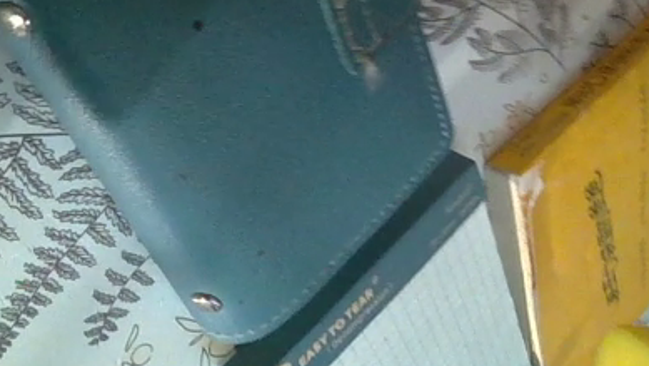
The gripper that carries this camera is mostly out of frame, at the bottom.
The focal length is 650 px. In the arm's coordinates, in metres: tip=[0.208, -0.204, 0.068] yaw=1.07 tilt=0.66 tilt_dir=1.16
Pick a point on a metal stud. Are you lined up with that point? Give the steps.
Metal stud: pixel (14, 19)
Where the gripper would land if it went straight down: (139, 237)
Error right in the picture ≈ -0.018 m
Error up in the picture ≈ 0.045 m
Picture right, in the arm's axes = (cos(yaw), sin(yaw)) = (cos(1.07), sin(1.07)) = (0.480, 0.877)
Picture up, in the arm's axes = (-sin(yaw), cos(yaw)) = (-0.877, 0.480)
Move = error right × picture right + error up × picture up = -0.018 × (0.480, 0.877) + 0.045 × (-0.877, 0.480) = (-0.048, 0.006) m
New position = tip + move = (0.208, -0.204) + (-0.048, 0.006) = (0.160, -0.198) m
Distance to move = √((-0.048)² + 0.006²) = 0.048 m
Lined up (within 0.02 m)? 0.048 ≥ 0.02, so no
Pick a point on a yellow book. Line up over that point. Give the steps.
Yellow book: pixel (596, 213)
Where the gripper would land if it went straight down: (139, 237)
Error right in the picture ≈ 0.184 m
Error up in the picture ≈ -0.061 m, ignoring height (the point only appears above the landing spot because of the viewpoint)
Picture right, in the arm's axes = (cos(yaw), sin(yaw)) = (cos(1.07), sin(1.07)) = (0.480, 0.877)
Picture up, in the arm's axes = (-sin(yaw), cos(yaw)) = (-0.877, 0.480)
Move = error right × picture right + error up × picture up = 0.184 × (0.480, 0.877) + (-0.061) × (-0.877, 0.480) = (0.142, 0.132) m
New position = tip + move = (0.208, -0.204) + (0.142, 0.132) = (0.350, -0.072) m
Distance to move = √(0.142² + 0.132²) = 0.194 m
Lined up already (within 0.02 m)? 0.194 ≥ 0.02, so no
